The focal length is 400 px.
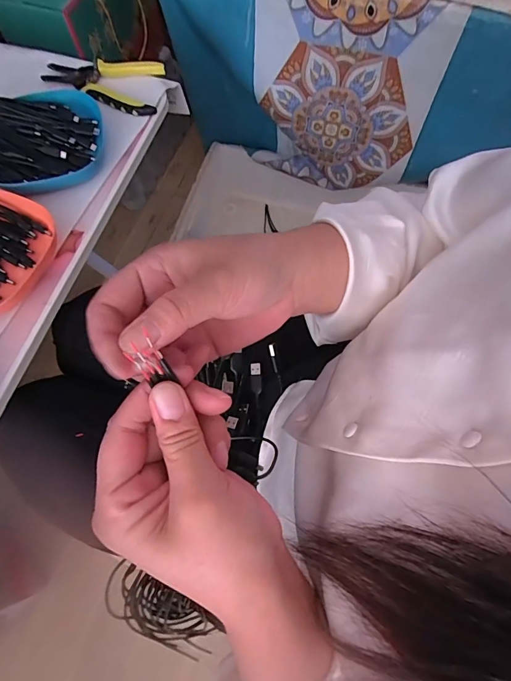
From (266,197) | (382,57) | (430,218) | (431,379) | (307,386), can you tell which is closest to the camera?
(431,379)

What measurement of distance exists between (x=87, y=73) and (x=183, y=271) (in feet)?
1.551

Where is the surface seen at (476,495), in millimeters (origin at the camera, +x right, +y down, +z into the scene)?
(102, 72, 184)

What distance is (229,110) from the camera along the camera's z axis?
0.848m

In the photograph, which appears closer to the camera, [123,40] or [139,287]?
[139,287]

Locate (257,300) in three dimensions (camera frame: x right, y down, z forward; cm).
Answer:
(0.1, -2.2, 22.0)

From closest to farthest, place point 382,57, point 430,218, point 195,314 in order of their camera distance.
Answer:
1. point 195,314
2. point 430,218
3. point 382,57

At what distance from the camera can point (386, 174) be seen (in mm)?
825

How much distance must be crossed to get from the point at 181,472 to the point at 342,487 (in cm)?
10.6

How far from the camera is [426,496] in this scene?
0.201 meters

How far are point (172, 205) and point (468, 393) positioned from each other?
1.014 m

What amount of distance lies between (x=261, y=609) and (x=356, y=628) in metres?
0.047

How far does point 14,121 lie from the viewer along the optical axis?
456 millimetres

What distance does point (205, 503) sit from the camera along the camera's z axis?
17.4cm

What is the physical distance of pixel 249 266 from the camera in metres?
0.215

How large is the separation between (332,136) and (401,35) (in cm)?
20.1

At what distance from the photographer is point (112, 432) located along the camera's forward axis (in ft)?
0.616

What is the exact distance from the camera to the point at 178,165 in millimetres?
1144

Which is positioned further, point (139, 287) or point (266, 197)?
point (266, 197)

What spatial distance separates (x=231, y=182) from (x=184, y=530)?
0.952 m

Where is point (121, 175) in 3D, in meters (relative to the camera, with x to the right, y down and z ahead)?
(-0.161, -0.198, 0.479)

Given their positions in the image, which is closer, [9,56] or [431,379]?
[431,379]

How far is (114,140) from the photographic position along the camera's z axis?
480 mm
